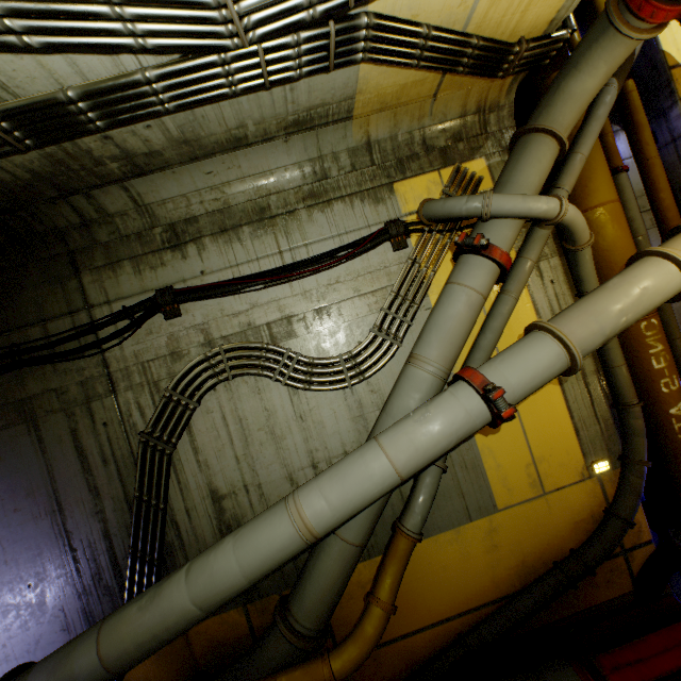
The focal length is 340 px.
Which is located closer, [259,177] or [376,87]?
[376,87]

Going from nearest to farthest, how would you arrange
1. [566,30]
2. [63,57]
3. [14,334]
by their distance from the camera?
[63,57]
[566,30]
[14,334]

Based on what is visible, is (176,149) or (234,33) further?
(176,149)

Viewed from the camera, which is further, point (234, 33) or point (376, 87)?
point (376, 87)

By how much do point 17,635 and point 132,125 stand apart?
5.85 meters

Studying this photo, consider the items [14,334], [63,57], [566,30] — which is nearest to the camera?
[63,57]

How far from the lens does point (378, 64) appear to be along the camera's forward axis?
3.37 metres

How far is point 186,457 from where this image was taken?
165 inches

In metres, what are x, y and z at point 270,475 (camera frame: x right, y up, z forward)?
(-0.87, -1.68, 4.25)

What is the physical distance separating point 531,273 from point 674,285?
144 cm

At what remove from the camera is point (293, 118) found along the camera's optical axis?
3740 millimetres

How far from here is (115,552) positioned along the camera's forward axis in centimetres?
411

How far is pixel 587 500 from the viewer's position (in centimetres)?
448

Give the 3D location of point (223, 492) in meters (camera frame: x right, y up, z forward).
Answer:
(-1.44, -1.88, 4.21)

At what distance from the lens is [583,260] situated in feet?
13.9

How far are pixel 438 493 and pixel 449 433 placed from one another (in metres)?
1.64

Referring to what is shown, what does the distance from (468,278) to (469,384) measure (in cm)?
122

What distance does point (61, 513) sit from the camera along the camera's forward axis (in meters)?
4.09

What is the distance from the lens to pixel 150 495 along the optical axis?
4117 millimetres

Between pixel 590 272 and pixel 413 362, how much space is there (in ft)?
8.62

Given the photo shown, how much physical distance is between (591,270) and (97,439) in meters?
6.46

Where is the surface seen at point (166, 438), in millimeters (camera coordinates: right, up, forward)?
(-2106, -1191, 4121)

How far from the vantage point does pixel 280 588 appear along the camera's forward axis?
421 cm
